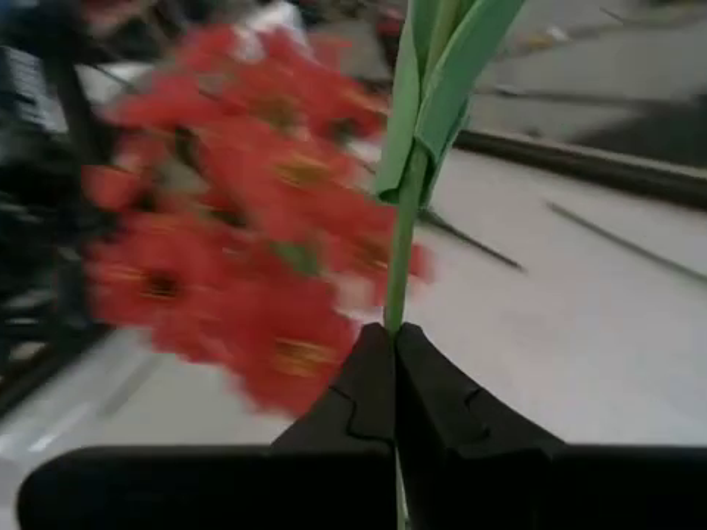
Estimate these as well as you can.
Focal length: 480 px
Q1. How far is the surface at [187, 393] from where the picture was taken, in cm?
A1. Around 50.2 cm.

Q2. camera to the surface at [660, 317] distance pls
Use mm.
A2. Around 351 mm.

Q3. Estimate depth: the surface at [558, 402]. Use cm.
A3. Around 33.6 cm.

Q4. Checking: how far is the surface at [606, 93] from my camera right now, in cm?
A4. Around 205.4 cm.

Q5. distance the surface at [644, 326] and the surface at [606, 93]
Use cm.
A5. Around 207.1 cm.

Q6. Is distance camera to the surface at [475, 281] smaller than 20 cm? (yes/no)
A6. No.

